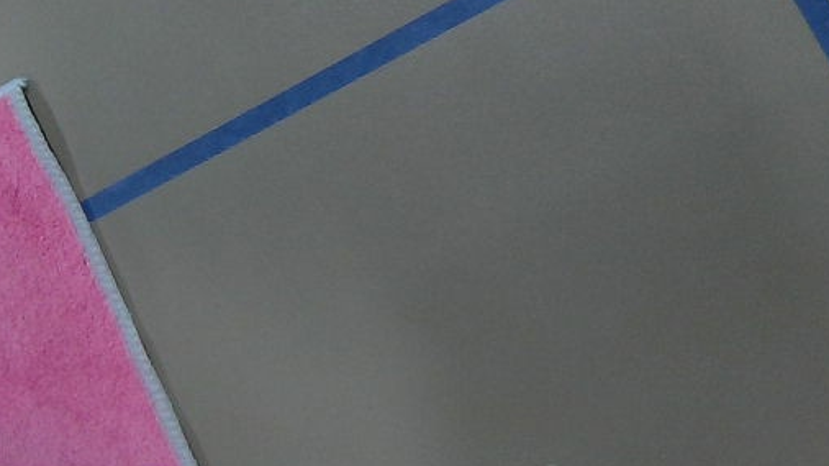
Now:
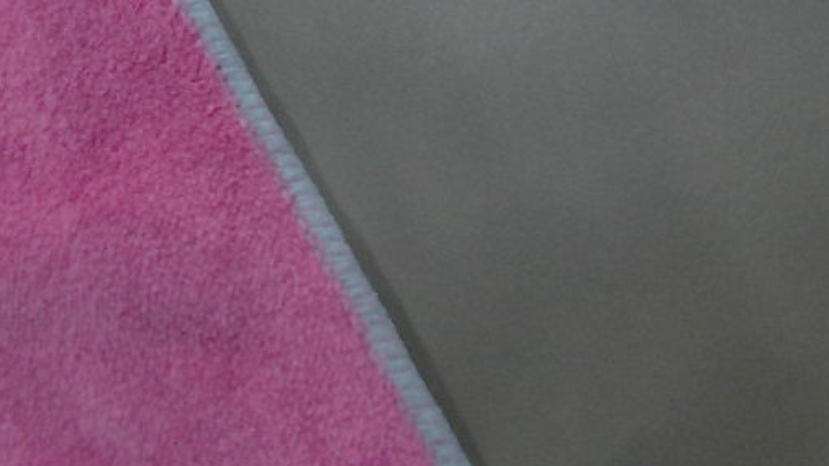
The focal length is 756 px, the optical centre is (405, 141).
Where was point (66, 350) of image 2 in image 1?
out of view
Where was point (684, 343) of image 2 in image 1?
out of view
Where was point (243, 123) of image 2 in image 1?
[128, 355]
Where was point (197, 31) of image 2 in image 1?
[104, 295]
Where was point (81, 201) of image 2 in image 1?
[36, 390]
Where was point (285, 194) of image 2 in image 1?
[149, 401]
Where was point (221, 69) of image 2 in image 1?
[118, 320]
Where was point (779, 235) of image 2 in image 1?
[400, 454]
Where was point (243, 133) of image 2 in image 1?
[127, 362]
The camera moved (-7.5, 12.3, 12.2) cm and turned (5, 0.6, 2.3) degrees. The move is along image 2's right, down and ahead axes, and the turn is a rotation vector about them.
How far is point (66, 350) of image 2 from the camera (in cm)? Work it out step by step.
Same point in image 1: out of view, so can't triangulate
Depth ≈ 18.1 cm
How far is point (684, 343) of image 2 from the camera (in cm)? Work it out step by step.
Same point in image 1: out of view, so can't triangulate
Depth ≈ 15.3 cm
